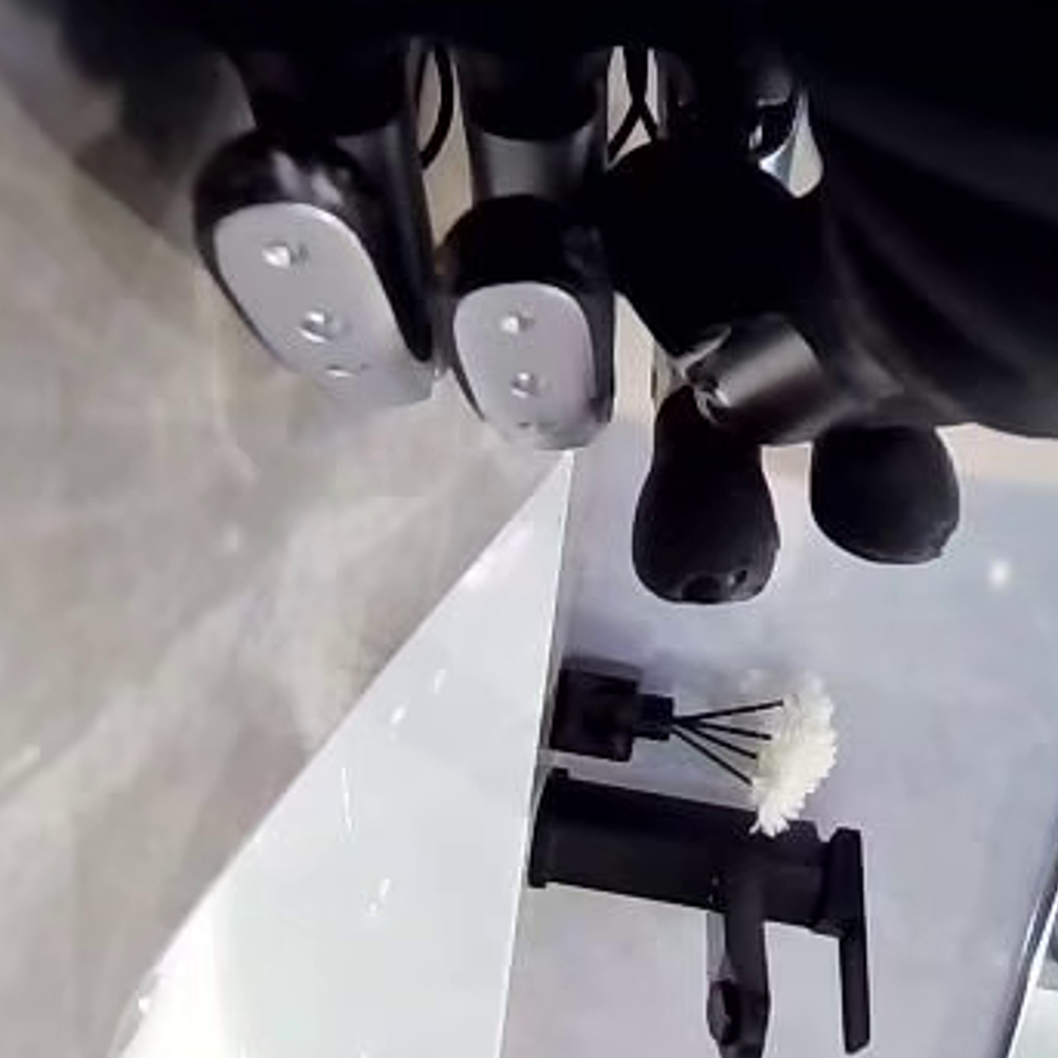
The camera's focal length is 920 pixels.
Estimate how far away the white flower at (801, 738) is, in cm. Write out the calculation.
Real size ≈ 7.6 cm
Edges: (773, 833), (819, 682)
Apparent size = √((819 − 773)² + (833 − 682)²) = 158 px
Distance = focal length × real size ÷ apparent size = 920 × 7.6 ÷ 158 = 44.3 cm
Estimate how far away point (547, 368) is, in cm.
9.8
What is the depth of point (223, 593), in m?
0.087
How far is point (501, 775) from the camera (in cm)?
37.9
